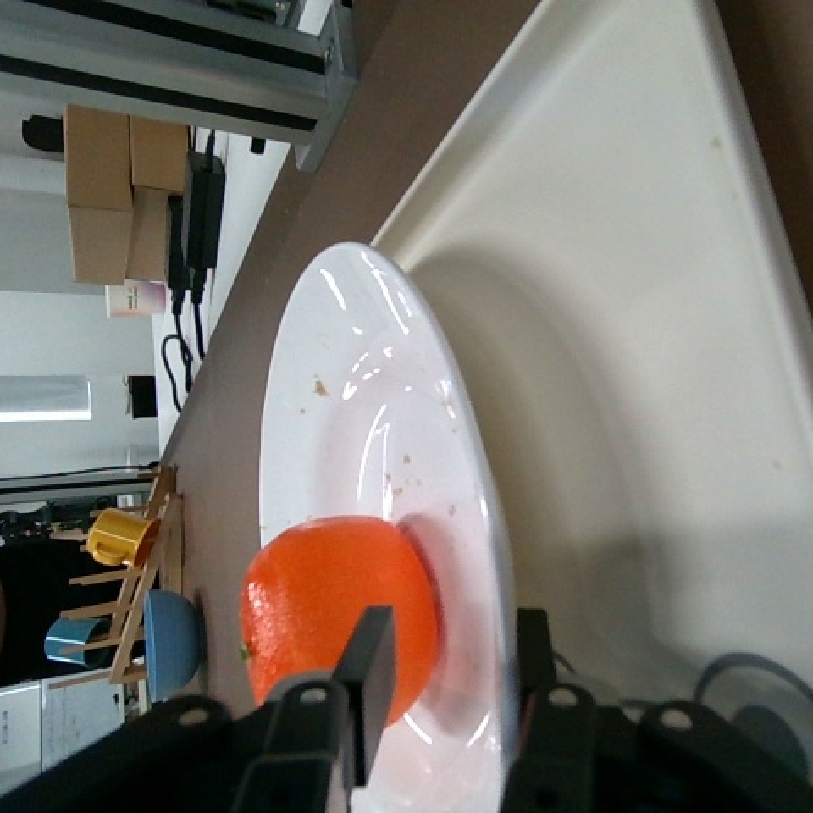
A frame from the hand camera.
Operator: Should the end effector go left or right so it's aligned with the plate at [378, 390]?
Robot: Going by the photo, left.
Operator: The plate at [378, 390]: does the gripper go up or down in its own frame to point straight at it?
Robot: It's up in the gripper's frame.
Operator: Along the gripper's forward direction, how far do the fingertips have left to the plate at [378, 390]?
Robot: About 102 millimeters.
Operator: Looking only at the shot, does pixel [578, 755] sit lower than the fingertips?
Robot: Yes.
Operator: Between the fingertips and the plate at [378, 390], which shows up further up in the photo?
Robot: In the photo, the plate at [378, 390] appears further up.
